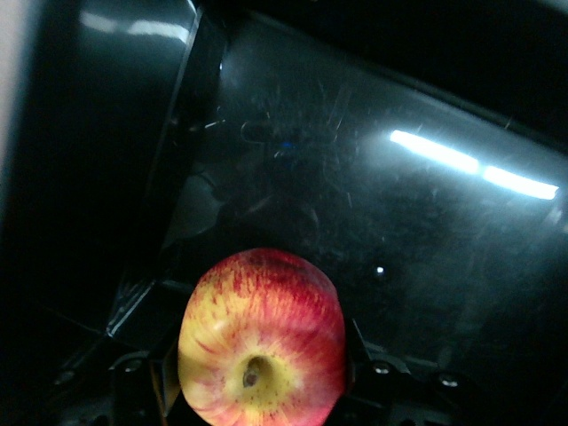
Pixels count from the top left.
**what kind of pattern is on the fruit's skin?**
red streaks over yellow

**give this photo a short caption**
an apple at the gripper over a shiny black surface

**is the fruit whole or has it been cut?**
it looks whole

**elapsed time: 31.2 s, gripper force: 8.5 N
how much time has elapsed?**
31.2 s

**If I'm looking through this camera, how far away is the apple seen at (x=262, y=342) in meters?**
0.117

